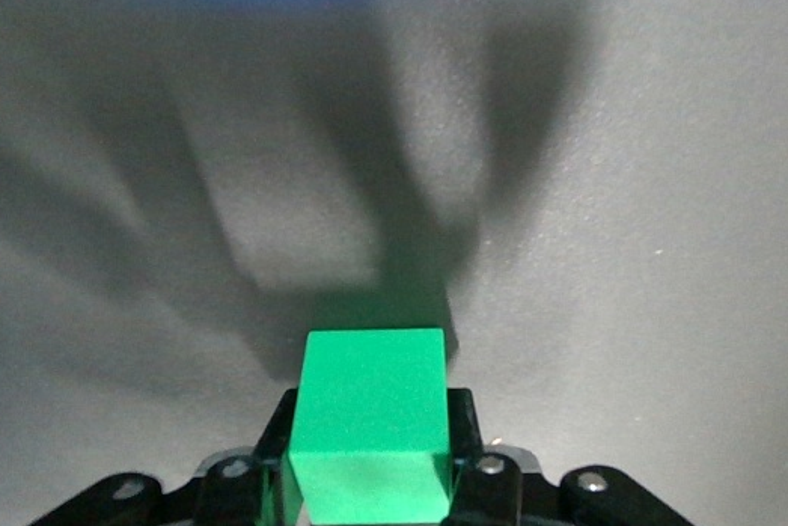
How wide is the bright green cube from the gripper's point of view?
Approximately 3.4 cm
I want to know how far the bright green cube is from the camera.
Approximately 12.4 cm
